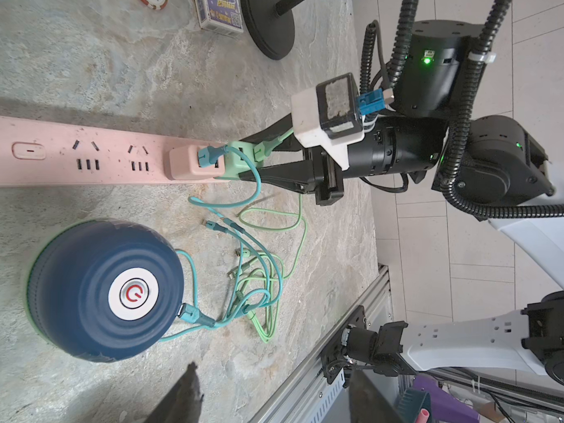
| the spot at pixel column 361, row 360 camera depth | 55.4 cm |
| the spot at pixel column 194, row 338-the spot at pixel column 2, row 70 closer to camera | the spot at pixel column 2, row 70 |
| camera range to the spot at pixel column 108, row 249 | 15.5 cm |
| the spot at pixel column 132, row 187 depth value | 27.2 cm |
